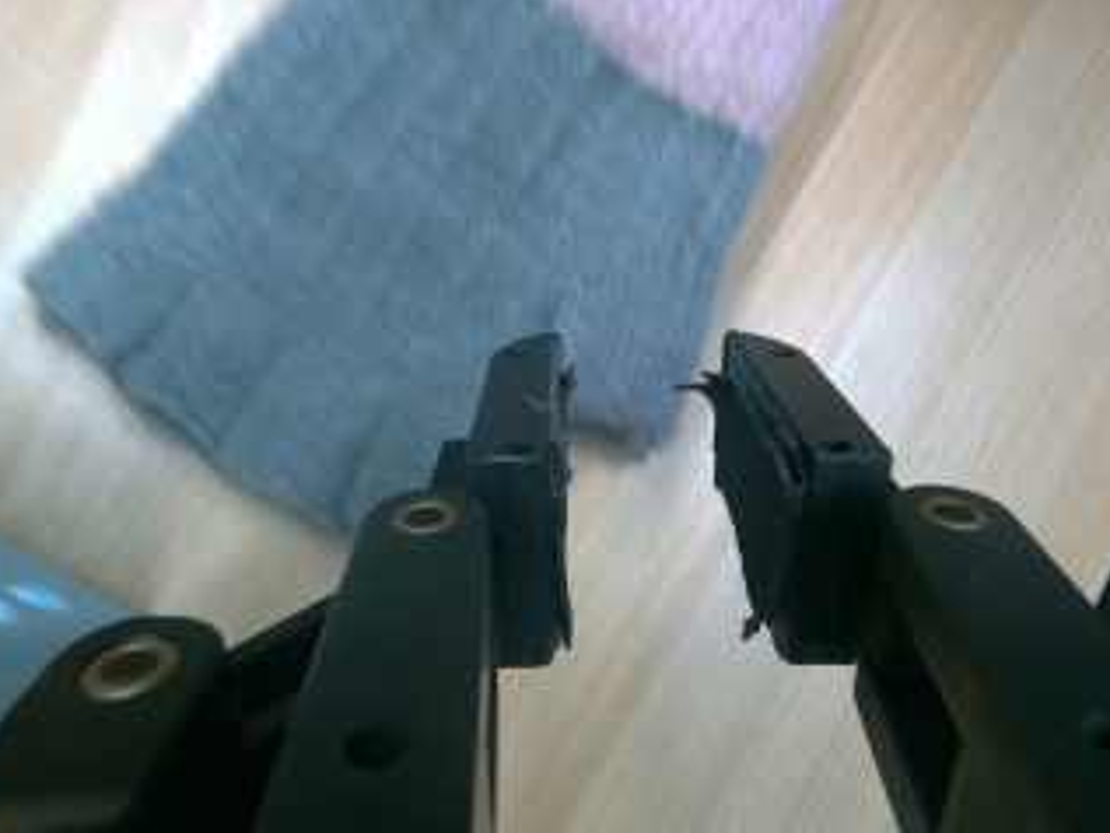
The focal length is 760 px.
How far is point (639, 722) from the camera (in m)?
0.15
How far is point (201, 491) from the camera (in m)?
0.15
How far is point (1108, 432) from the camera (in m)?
0.18
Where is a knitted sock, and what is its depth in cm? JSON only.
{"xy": [428, 194], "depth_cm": 15.9}
